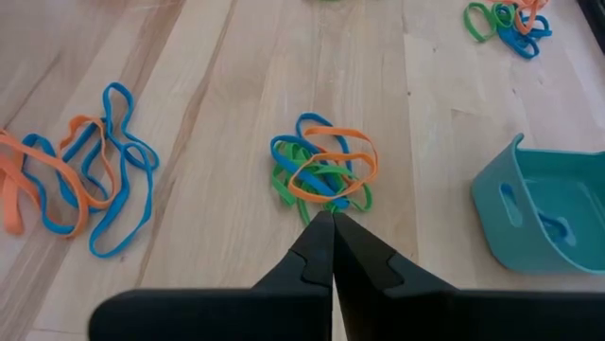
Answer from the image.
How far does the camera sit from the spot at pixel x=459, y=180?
27.2 centimetres
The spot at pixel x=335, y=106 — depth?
28.1 centimetres
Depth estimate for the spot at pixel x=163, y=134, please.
23.4 centimetres
